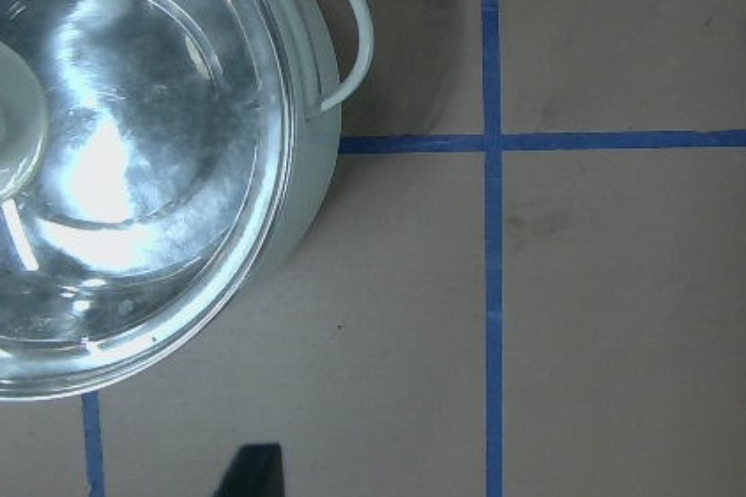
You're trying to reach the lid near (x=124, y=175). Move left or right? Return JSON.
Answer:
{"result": "left"}
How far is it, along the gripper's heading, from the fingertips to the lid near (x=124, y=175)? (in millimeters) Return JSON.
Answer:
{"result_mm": 235}
